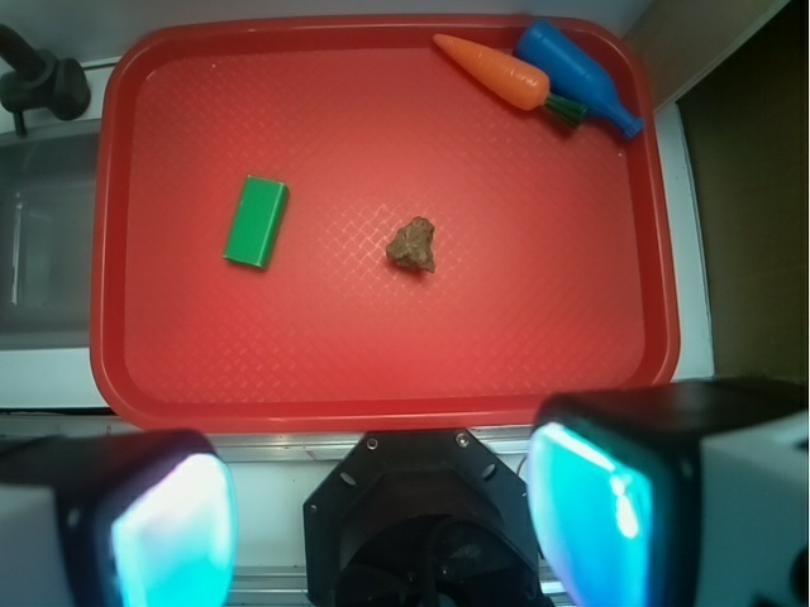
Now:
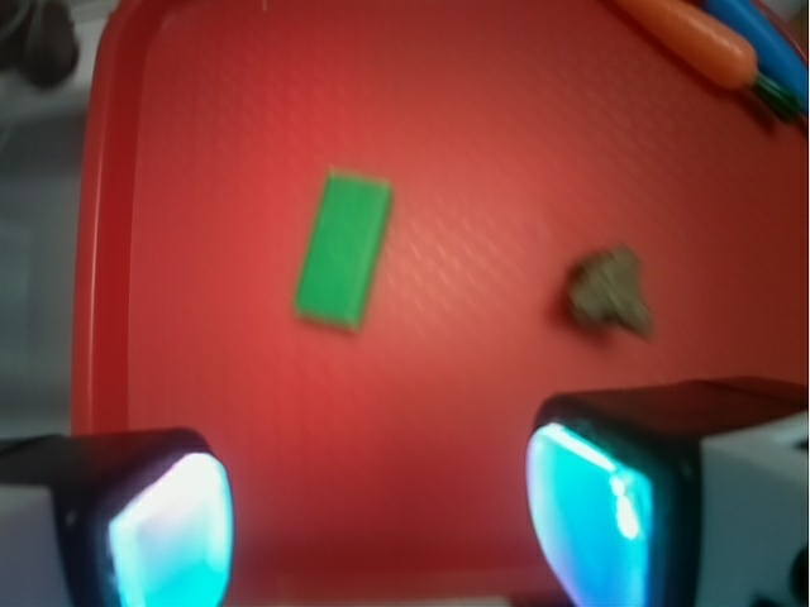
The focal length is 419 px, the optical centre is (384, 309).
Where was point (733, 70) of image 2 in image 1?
[528, 95]
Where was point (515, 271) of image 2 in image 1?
[367, 236]
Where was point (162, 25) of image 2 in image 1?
[146, 79]
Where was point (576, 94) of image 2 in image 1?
[414, 121]
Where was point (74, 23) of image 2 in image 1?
[86, 75]
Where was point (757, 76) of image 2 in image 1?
[547, 97]
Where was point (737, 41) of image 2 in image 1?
[534, 74]
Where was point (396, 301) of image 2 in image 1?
[291, 256]
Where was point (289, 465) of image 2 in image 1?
[222, 358]
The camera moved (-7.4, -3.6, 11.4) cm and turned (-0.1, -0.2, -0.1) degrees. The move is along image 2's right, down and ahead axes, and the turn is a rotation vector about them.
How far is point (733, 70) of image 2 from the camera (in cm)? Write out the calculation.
Same point in image 1: (528, 95)
Lens distortion: too large to triangulate
Depth by eye ≈ 19.7 cm
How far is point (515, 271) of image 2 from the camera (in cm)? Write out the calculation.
Same point in image 1: (367, 236)
Lens distortion: small
With the camera's turn undone = (367, 236) rotated by (0.1, 0.2, 0.1) degrees = (369, 235)
Parallax in x = 369 − 515 = -146 px
Pixels from centre = 369 − 384 = -15 px
Depth = (focal length × move right − pixels from centre × move ahead) ÷ parallax = (419 × (-7.4) − (-15) × 11.4) ÷ (-146) = (-3100.6 − (-171)) ÷ (-146) = -2929.6 ÷ (-146) = 20.1 cm
